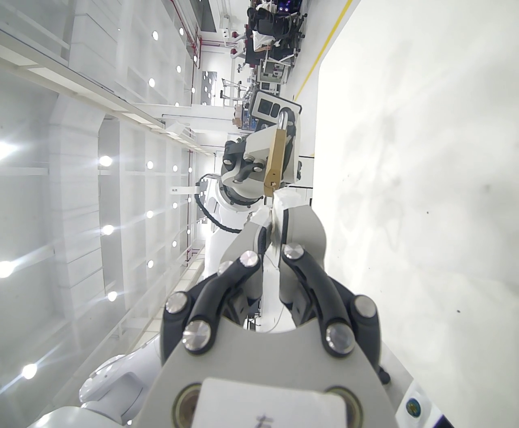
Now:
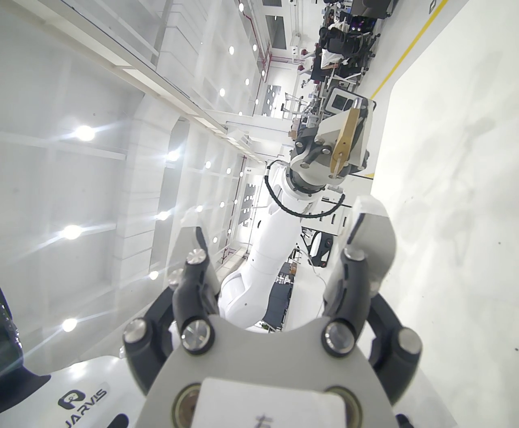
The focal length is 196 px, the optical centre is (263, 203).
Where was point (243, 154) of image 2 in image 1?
[188, 148]
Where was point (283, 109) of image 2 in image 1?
[222, 96]
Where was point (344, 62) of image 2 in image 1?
[276, 44]
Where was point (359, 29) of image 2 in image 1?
[286, 9]
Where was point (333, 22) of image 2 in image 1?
[260, 2]
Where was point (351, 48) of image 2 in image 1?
[281, 28]
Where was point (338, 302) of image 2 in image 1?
on the gripper
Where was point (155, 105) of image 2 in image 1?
[74, 106]
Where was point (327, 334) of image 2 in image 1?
on the gripper
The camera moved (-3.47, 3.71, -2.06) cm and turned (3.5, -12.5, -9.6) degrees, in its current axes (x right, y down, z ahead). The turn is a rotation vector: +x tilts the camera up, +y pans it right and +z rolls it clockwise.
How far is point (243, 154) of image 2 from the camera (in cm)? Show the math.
Same point in image 1: (188, 148)
Lens distortion: small
Without the rotation = (188, 148) rotated by (-3.5, 12.5, 9.6) degrees = (243, 156)
Parallax in y = 156 − 154 = 2 px, too small to triangulate
Depth by eye ≈ 738.1 cm
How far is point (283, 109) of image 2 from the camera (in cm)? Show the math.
Same point in image 1: (222, 96)
Lens distortion: small
Without the rotation = (222, 96) rotated by (-3.5, 12.5, 9.6) degrees = (282, 111)
Parallax in y = 111 − 109 = 2 px, too small to triangulate
Depth by eye ≈ 647.4 cm
